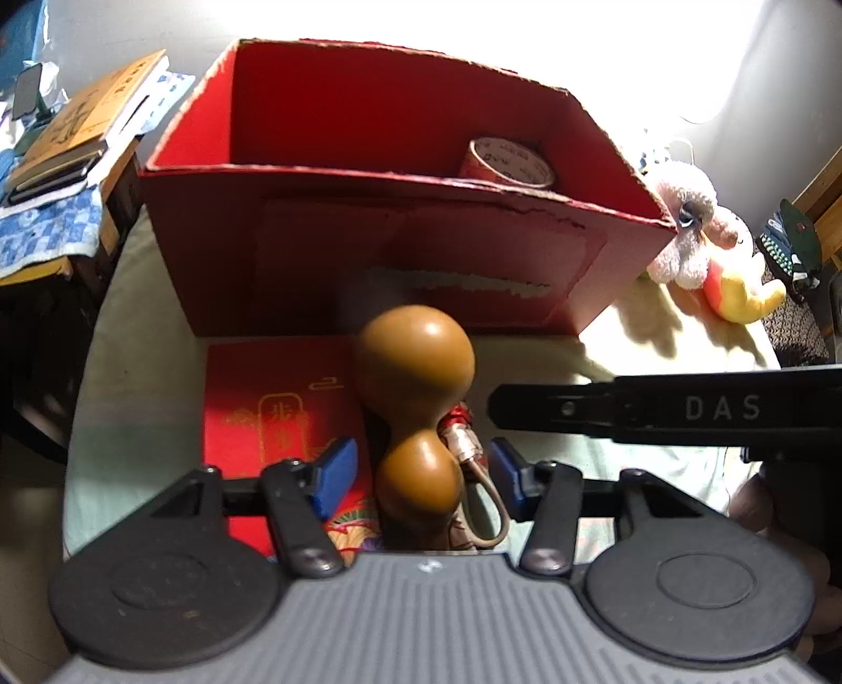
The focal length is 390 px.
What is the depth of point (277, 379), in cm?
18.4
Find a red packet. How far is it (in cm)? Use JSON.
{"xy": [279, 398], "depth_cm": 18.1}
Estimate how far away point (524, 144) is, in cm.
34.6
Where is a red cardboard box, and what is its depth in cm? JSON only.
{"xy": [305, 198], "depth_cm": 15.1}
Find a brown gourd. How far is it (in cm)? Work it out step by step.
Position in the image: (413, 352)
Edge pixels: (403, 528), (419, 305)
Apparent size = √((419 − 403)² + (528 − 305)²) = 224 px
Actual size ≈ 9.5 cm
Distance from the camera = focal length × actual size ÷ apparent size = 390 × 9.5 ÷ 224 = 16.5 cm
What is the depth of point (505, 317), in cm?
26.8
